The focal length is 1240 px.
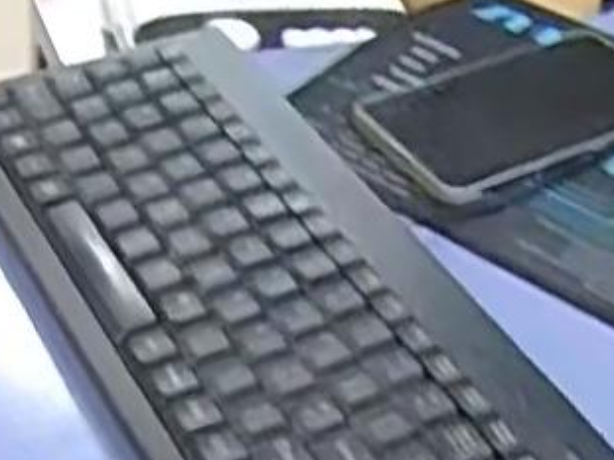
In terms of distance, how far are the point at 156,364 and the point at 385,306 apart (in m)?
0.093

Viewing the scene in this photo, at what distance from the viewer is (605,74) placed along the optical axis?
0.651 meters

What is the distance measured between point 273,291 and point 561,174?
18.3cm

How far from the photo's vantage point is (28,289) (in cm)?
47.0

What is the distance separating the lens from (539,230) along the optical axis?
0.566 m

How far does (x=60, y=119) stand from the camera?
53.6cm

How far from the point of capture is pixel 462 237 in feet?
1.829

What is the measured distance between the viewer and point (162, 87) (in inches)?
21.89

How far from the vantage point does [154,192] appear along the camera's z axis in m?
0.504

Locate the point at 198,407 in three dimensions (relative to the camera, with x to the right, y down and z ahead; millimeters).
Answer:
(-37, 61, 426)

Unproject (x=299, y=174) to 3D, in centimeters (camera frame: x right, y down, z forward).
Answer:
(-0.4, -2.3, 52.2)

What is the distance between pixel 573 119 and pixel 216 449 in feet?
0.922

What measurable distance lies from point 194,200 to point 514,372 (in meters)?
0.142

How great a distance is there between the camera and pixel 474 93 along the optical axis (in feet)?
2.066

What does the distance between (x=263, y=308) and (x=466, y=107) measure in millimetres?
201

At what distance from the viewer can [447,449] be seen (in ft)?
1.397

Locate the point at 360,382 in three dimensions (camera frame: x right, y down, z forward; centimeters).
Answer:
(1.8, 5.4, 44.5)

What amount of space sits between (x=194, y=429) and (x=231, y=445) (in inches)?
0.56
